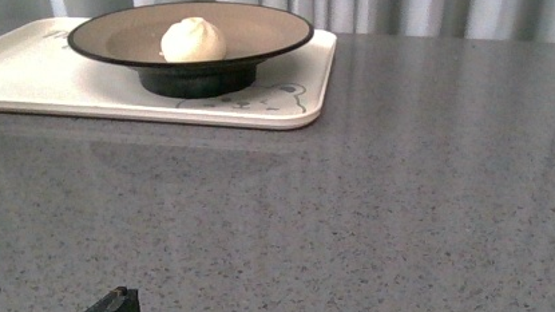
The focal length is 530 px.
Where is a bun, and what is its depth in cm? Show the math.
Position in the image: (193, 39)
Endpoints: (161, 39), (225, 39)
Size in pixels = 225 - 161 = 64 px
Physical size ≈ 5.7 cm
Distance = focal length × physical size / size in pixels = 530 × 5.7 / 64 = 47.2 cm
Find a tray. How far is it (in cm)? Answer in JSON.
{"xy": [23, 70], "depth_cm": 55.1}
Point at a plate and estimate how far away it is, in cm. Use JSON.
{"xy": [265, 31], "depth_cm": 55.7}
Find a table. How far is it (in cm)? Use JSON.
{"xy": [437, 218], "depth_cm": 32.7}
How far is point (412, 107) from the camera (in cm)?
48.1
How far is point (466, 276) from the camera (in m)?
0.280
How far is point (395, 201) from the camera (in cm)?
34.4
